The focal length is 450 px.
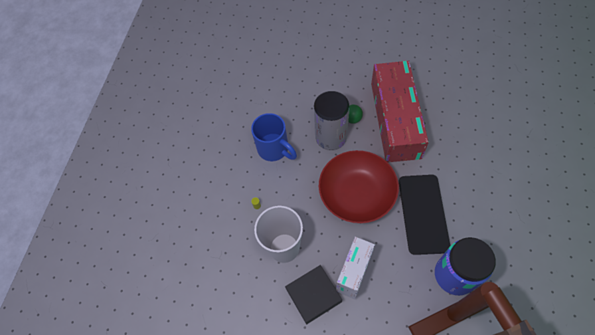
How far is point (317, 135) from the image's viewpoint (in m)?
0.913

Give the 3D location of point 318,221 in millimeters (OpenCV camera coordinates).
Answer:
(40, 103, 872)

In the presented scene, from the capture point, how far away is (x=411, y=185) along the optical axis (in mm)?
884

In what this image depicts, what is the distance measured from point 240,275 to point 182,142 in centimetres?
31.7

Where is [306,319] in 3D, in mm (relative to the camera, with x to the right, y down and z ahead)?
(15, 256, 768)

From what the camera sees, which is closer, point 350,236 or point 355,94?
point 350,236

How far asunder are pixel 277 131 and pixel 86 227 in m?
0.423

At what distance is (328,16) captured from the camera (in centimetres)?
110.0

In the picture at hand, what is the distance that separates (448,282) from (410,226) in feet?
0.429

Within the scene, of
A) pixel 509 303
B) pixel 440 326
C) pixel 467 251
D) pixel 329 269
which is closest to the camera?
pixel 509 303

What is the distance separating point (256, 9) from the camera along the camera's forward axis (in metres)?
1.125

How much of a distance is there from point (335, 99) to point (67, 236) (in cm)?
58.5

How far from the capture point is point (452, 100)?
974mm

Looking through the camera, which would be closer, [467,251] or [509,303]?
[509,303]

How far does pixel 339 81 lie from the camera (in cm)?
101.4

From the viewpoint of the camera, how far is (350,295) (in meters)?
0.789

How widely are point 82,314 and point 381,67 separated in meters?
0.743

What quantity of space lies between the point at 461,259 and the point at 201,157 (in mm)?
542

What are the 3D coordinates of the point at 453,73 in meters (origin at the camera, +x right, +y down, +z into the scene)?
(0.344, -0.208, 1.005)

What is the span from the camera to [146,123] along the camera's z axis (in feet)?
3.266

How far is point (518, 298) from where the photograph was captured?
31.02 inches

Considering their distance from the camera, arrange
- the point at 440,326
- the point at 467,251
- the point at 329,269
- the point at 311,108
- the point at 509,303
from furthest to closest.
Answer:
the point at 311,108
the point at 329,269
the point at 440,326
the point at 467,251
the point at 509,303

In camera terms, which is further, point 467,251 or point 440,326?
point 440,326
